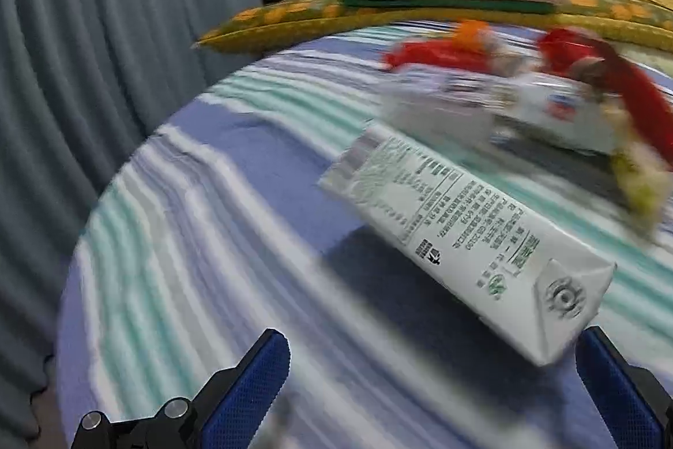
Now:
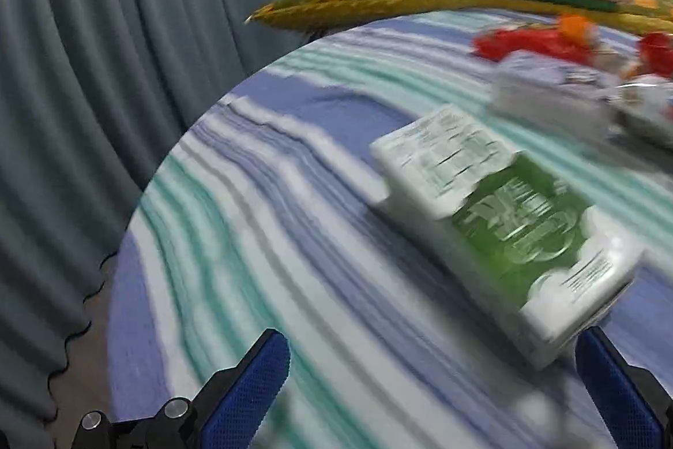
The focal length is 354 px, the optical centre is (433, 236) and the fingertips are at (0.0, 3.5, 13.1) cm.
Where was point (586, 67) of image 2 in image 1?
[475, 72]
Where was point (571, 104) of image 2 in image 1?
[453, 112]
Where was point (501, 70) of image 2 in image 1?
[388, 85]
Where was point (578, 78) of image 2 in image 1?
[459, 85]
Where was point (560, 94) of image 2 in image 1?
[440, 103]
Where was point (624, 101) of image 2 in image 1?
[499, 103]
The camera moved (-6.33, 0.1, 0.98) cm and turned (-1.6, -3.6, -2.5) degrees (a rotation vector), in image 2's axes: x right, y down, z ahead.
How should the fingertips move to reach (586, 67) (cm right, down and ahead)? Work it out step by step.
Same point in image 1: (475, 72)
Lens distortion: too large to triangulate
Estimated depth ≈ 23.2 cm
Right of the camera ≈ 11.8 cm
Down from the camera ≈ -13.0 cm
From the fingertips = (right, down, depth) - fingertips = (11.8, -13.0, 23.2) - (0.0, 3.5, 13.1) = (11.8, -16.5, 10.1) cm
Between the fingers? no
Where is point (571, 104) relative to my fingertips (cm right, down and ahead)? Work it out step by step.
Same point in image 1: (453, 112)
Lens distortion: too large to triangulate
Estimated depth ≈ 21.2 cm
Right of the camera ≈ 9.2 cm
Down from the camera ≈ -8.8 cm
From the fingertips = (right, down, depth) - fingertips = (9.2, -8.8, 21.2) - (0.0, 3.5, 13.1) = (9.2, -12.3, 8.1) cm
Between the fingers? no
